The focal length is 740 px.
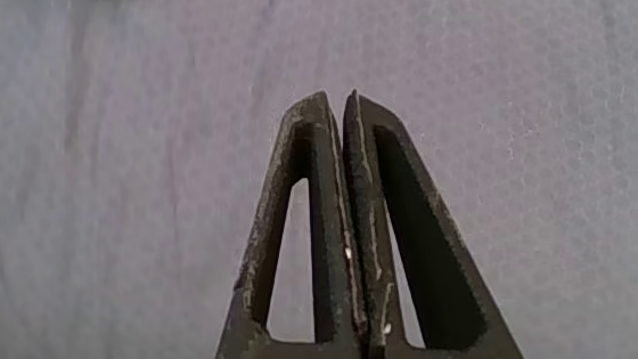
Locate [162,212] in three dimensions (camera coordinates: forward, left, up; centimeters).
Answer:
(28.0, 6.1, -1.2)

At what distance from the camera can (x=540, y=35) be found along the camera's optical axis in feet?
0.996

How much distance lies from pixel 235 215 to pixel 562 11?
0.524 ft

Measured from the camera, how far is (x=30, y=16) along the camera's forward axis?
0.303 meters

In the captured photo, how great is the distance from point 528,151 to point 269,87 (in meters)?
0.103

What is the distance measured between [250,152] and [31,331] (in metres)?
0.115

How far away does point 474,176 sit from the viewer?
28.1 centimetres

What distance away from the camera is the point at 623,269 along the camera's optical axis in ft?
0.900

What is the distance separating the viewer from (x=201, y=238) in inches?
11.00

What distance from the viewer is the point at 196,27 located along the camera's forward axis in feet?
0.991

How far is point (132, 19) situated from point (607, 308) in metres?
0.216

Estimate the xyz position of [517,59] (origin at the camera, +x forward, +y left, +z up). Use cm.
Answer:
(29.9, -8.0, 4.9)

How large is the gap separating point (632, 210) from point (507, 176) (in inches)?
1.83

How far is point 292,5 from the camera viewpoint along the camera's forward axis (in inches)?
12.05

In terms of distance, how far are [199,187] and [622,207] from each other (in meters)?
0.158

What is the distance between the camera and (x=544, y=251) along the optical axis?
0.898 feet

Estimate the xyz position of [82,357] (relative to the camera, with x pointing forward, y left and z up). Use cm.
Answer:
(29.4, 9.6, -7.1)

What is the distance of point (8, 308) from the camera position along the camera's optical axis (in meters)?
0.292
